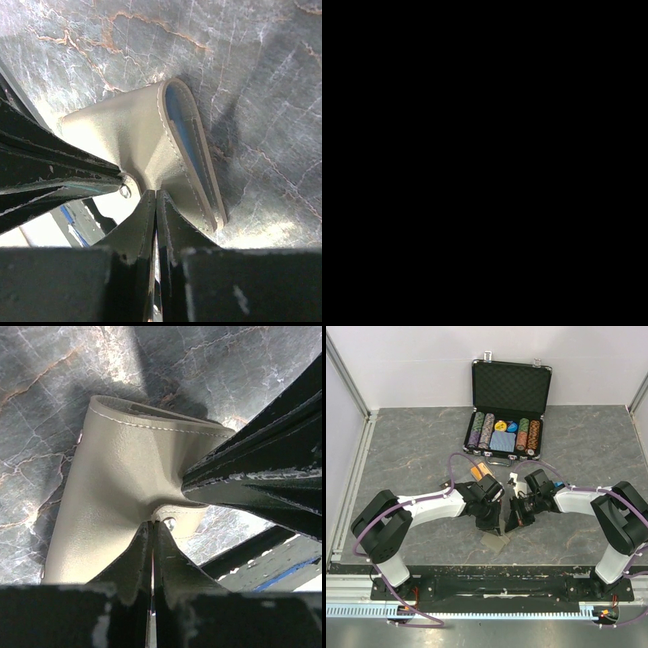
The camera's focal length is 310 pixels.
The depth of the point at (50, 415) is 11.9 cm.
Along the camera's viewing axis, the point at (33, 438) is 12.1 cm out.
From the viewpoint of this photo, the point at (255, 527) is 23.9 cm away.
